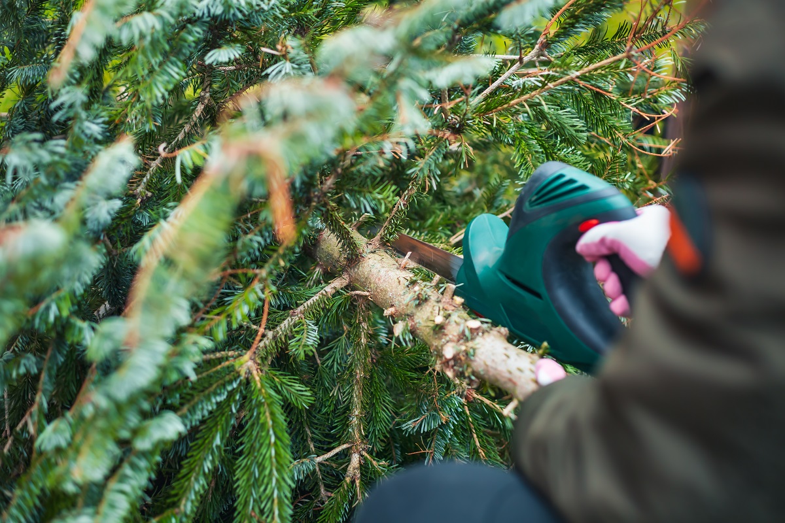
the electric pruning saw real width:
0.188 meters.
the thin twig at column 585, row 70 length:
0.260 meters.
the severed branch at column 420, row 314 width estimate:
0.050 meters.
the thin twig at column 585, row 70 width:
0.006 meters.
